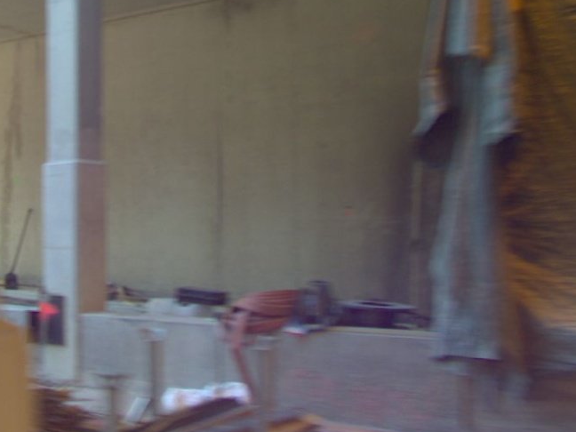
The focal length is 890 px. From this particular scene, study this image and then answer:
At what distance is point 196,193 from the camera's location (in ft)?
42.8

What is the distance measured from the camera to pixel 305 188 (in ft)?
40.2

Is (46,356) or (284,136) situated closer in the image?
(46,356)

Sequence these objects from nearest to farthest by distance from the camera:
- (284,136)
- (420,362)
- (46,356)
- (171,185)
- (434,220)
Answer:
(420,362)
(46,356)
(434,220)
(284,136)
(171,185)

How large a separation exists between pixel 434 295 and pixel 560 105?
222 inches

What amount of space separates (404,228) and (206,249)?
9.69 feet

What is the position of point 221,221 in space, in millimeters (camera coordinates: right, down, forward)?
(-970, 85, 12875)

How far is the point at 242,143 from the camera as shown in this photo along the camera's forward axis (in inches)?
502

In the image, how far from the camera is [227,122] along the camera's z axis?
12.9 metres

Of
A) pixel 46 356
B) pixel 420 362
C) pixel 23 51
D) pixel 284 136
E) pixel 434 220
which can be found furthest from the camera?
pixel 23 51

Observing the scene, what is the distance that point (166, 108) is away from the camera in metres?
13.3

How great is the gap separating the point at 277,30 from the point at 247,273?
331cm

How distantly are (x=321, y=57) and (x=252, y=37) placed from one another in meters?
1.14

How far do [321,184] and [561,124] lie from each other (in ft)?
20.6

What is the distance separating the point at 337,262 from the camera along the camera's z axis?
1202 centimetres

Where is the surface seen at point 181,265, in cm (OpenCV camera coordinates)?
(-159, 71, 1316)

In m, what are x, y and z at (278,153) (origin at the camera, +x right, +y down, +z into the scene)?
(-0.17, -0.85, 12.49)

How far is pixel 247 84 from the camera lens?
1268 cm

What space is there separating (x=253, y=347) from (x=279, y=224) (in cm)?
569

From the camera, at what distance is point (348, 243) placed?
1195 centimetres

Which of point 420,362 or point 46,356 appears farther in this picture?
point 46,356

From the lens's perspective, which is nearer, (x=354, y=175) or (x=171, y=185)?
(x=354, y=175)

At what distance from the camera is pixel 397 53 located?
38.4ft
